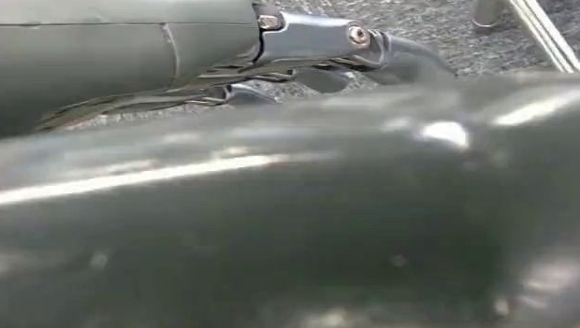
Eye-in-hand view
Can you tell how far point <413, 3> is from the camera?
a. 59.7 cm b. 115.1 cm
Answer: a.
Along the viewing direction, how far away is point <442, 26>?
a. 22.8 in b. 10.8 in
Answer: a.
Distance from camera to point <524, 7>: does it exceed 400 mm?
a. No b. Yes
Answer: b.
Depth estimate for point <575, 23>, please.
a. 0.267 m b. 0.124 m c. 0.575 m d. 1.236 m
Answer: c.
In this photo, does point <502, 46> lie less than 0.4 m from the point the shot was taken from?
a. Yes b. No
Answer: b.
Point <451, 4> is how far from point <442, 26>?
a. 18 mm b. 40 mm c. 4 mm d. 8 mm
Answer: b.
